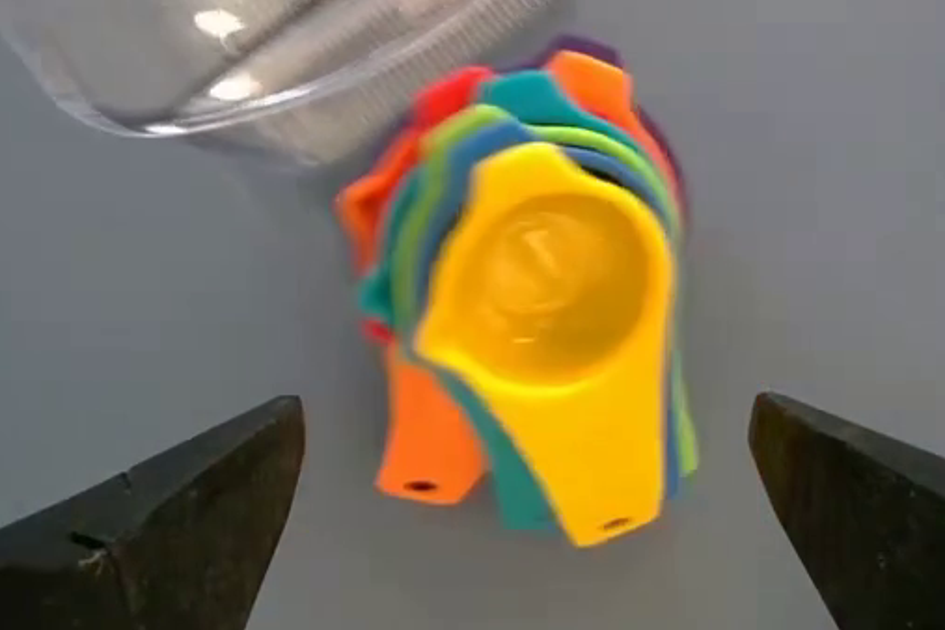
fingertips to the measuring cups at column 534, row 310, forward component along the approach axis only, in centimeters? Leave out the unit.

3.6

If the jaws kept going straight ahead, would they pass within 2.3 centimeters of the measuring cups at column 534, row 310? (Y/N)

Y

